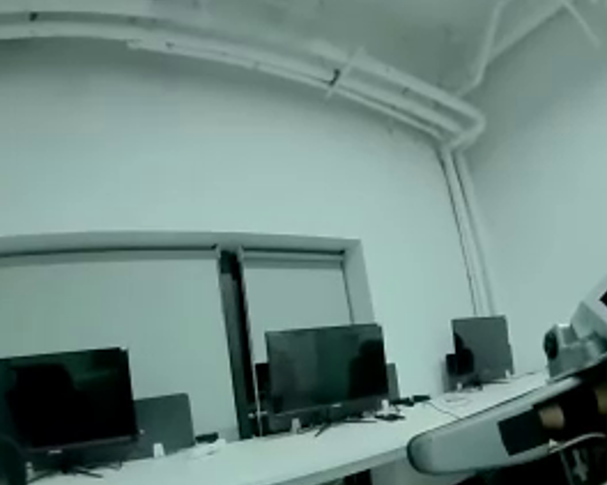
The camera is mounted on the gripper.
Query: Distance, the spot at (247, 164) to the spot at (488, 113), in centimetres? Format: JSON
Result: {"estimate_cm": 224.4}
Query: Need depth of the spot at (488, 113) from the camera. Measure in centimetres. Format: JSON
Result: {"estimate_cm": 297.0}
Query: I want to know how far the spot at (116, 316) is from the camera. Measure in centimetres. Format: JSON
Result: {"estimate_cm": 153.6}
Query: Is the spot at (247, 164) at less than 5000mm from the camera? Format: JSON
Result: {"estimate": true}
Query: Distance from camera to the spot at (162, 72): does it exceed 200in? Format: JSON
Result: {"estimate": false}
